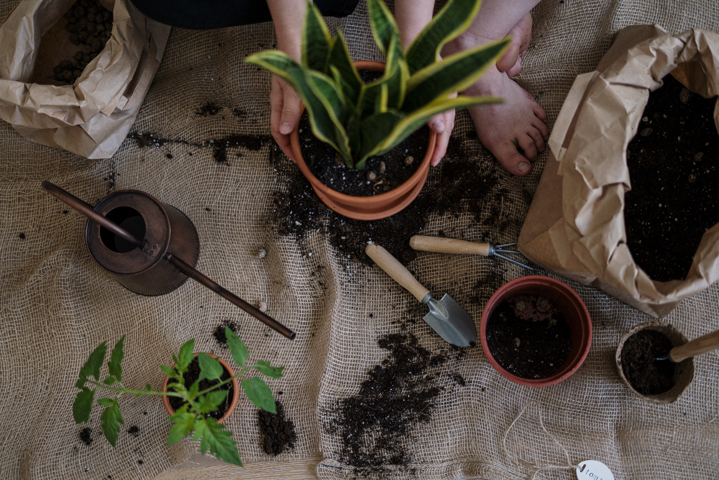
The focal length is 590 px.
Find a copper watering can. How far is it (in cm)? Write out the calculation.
Pixel: (147, 245)
Edges: (44, 183), (294, 336)
Span in pixels = √((294 - 44)² + (336 - 183)²) = 293 px
Real span ≈ 36.0 cm
Depth = focal length · real span / span in pixels = 590 · 36.0 / 293 = 72.5 cm
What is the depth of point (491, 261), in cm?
79.2
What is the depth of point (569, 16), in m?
0.816
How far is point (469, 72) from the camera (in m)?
0.501
